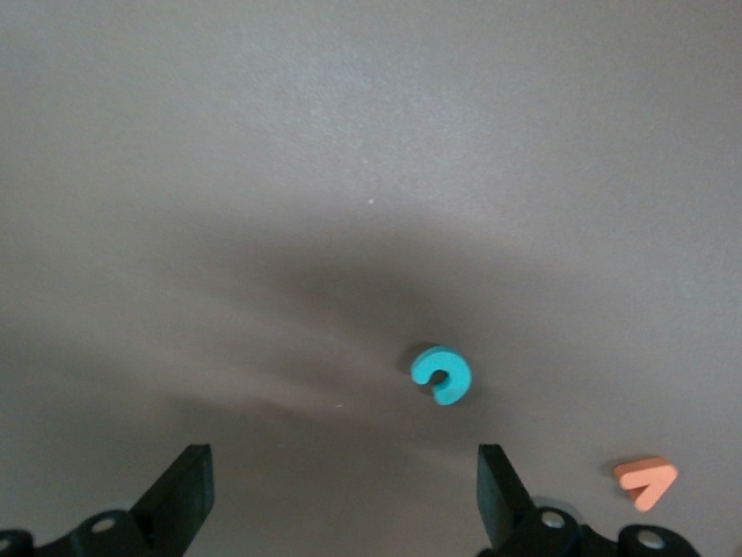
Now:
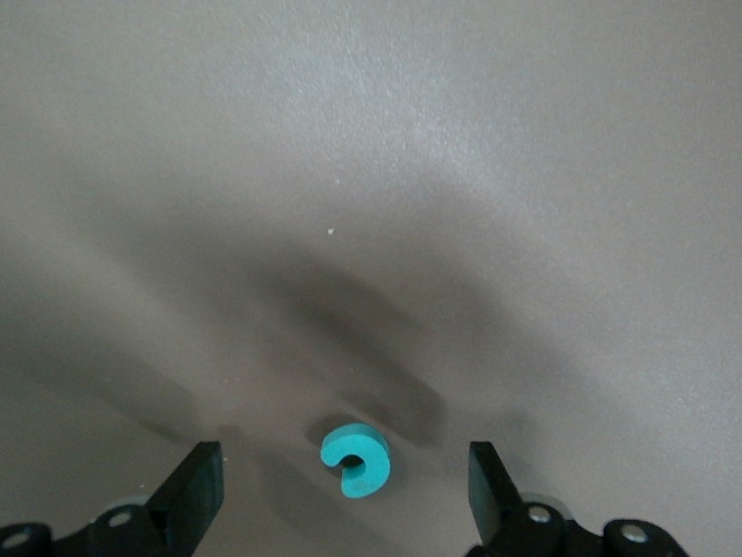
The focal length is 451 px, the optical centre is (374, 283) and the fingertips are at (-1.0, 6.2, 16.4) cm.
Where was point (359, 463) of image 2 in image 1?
[445, 377]
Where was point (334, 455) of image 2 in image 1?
[424, 373]
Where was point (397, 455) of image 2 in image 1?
[475, 368]
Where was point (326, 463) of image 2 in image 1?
[417, 382]
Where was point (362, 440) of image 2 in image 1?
[446, 357]
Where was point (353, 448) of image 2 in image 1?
[439, 364]
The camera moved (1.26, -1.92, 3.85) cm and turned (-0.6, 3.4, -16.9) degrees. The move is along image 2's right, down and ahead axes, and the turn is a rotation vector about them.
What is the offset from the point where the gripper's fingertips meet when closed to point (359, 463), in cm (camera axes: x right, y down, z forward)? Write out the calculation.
Same point in image 1: (445, 377)
Lens distortion: small
Corrected for the turn = (445, 377) rotated by (0.6, -3.4, 16.9) degrees = (389, 384)
Parallax in y = 384 - 463 = -79 px
Pixels from centre = 384 - 283 = 101 px
Depth = (focal length * move down - pixels from centre * move ahead) / parallax = (451 * (-1.92) - 101 * 3.85) / (-79) = (-865.92 - 388.85) / (-79) = -1254.77 / (-79) = 15.9 cm
Right of the camera = (x - centre x) * depth / focal length = (359 - 374) * 15.9 / 451 = -0.5 cm
Down from the camera = (y - centre y) * depth / focal length = (463 - 283) * 15.9 / 451 = 6.3 cm
From the fingertips = (right, down, depth) - fingertips = (-0.5, 6.3, 15.9) - (-1.0, 6.2, 16.4) = (0.5, 0.1, -0.5) cm
Between the fingers? yes
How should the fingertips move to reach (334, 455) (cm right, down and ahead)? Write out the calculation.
Same point in image 1: (424, 373)
Lens distortion: small
Corrected for the turn = (424, 373) rotated by (0.6, -3.4, 16.9) degrees = (370, 375)
Parallax in y = 375 - 455 = -80 px
Pixels from centre = 375 - 283 = 92 px
Depth = (focal length * move down - pixels from centre * move ahead) / parallax = (451 * (-1.92) - 92 * 3.85) / (-80) = (-865.92 - 354.2) / (-80) = -1220.12 / (-80) = 15.3 cm
Right of the camera = (x - centre x) * depth / focal length = (334 - 374) * 15.3 / 451 = -1.4 cm
Down from the camera = (y - centre y) * depth / focal length = (455 - 283) * 15.3 / 451 = 5.8 cm
From the fingertips = (right, down, depth) - fingertips = (-1.4, 5.8, 15.3) - (-1.0, 6.2, 16.4) = (-0.4, -0.4, -1.1) cm
Between the fingers? yes
